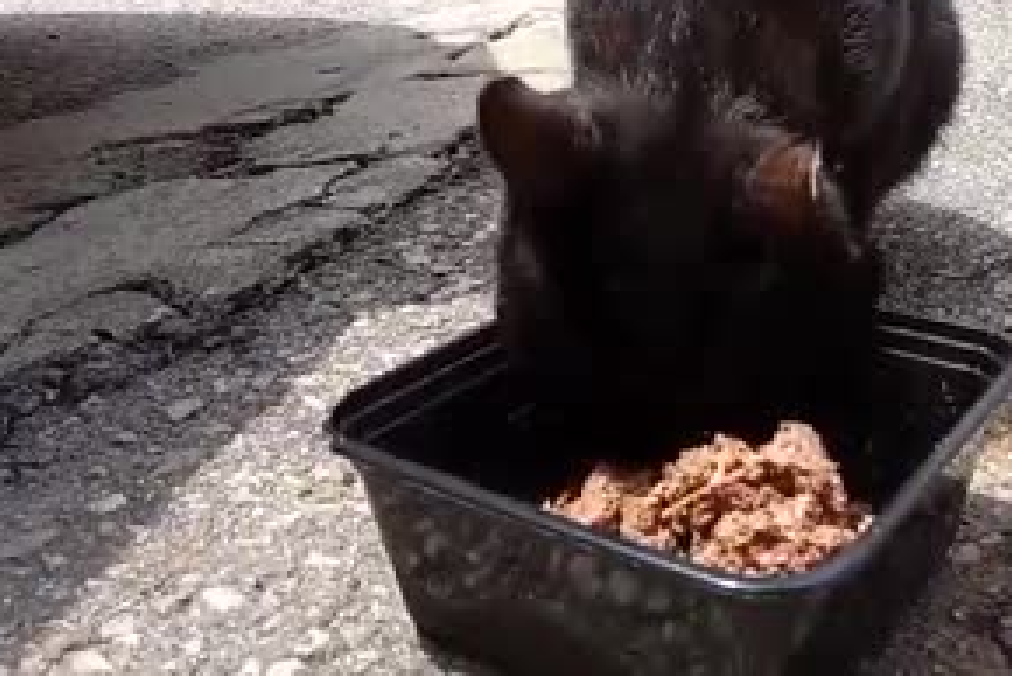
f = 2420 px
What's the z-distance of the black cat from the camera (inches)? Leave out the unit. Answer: 28.2
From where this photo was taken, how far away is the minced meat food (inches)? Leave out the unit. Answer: 25.6
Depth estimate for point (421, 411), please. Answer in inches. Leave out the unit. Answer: 27.4
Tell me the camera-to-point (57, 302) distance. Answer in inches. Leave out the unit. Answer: 34.1
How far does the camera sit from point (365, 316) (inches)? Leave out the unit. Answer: 34.9
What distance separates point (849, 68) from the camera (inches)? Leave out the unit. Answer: 31.7
